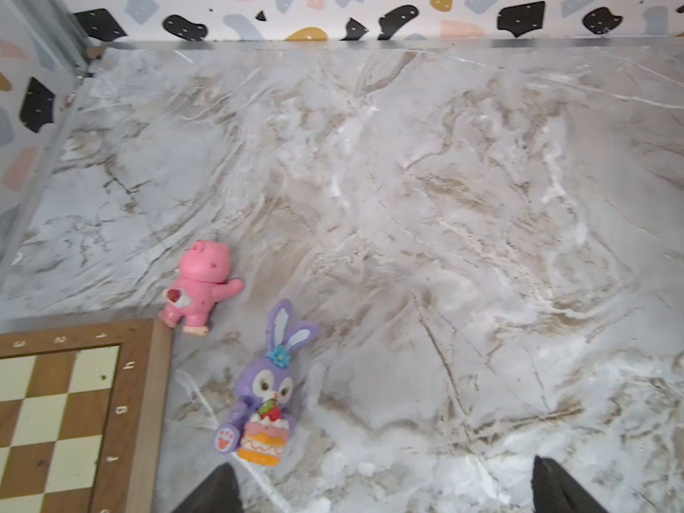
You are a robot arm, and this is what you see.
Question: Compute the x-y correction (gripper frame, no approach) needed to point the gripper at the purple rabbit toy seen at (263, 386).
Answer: Move the gripper 3.1 in to the left and 2.9 in down.

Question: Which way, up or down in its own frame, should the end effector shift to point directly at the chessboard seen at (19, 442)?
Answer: For pointing at the chessboard seen at (19, 442), the required vertical shift in the tool frame is down.

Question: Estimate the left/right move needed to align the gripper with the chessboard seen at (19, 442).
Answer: Just about 8.5 in to the left.

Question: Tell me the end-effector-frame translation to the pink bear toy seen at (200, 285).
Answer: In the end effector's own frame, reaching the pink bear toy seen at (200, 285) takes a move of 5.3 in to the left, 1.4 in down and 6.6 in forward.

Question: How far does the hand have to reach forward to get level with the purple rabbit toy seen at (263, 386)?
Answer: About 4.5 in, forward only.

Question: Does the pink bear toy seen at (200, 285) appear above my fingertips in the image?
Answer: Yes.

